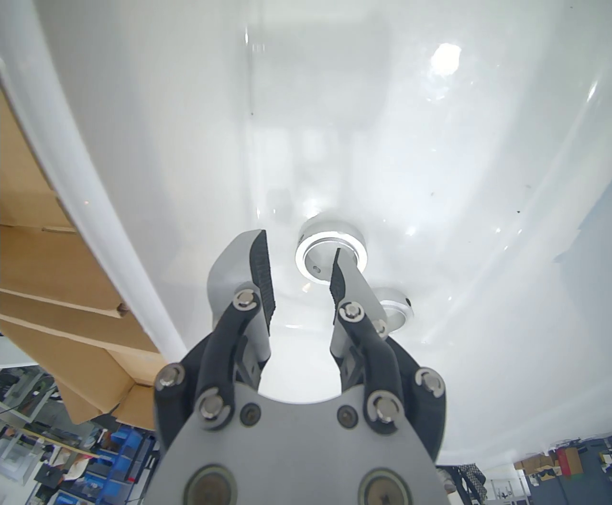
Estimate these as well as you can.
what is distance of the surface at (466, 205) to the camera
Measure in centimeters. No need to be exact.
Approximately 14 cm.

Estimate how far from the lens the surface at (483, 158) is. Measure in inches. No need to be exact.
5 in from the camera.

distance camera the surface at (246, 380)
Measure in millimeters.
76 mm.

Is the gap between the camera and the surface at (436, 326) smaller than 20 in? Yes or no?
yes

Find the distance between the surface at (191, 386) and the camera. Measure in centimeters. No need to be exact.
It's roughly 7 cm from the lens.

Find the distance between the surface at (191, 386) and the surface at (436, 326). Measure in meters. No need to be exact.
About 0.22 m apart.

